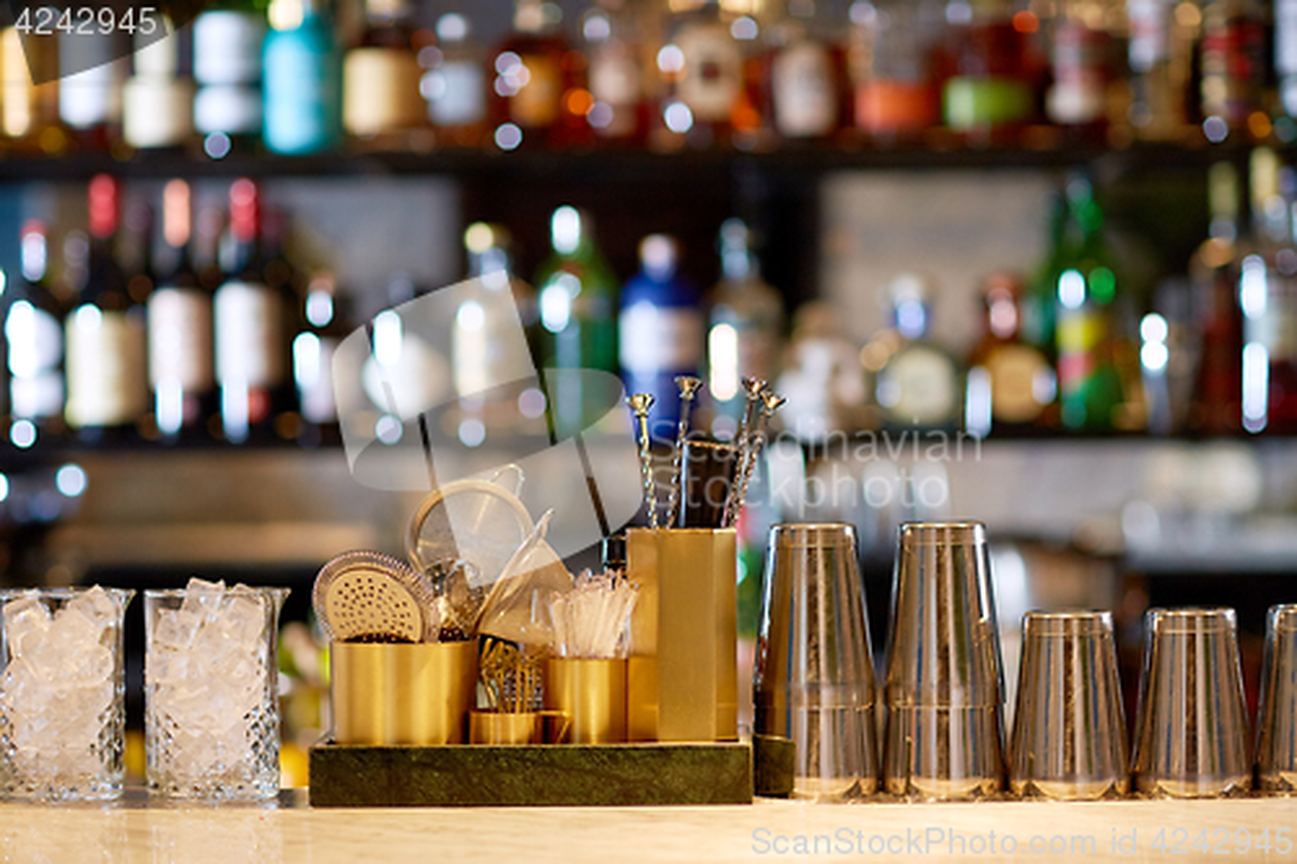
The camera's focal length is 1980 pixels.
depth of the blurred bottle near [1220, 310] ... 2.38 m
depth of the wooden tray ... 1.22 m
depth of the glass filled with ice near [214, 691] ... 1.23 m
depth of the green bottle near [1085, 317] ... 2.38 m
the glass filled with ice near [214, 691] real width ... 0.08 m
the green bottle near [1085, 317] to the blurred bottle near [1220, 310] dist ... 0.16 m
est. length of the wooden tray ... 0.27 m
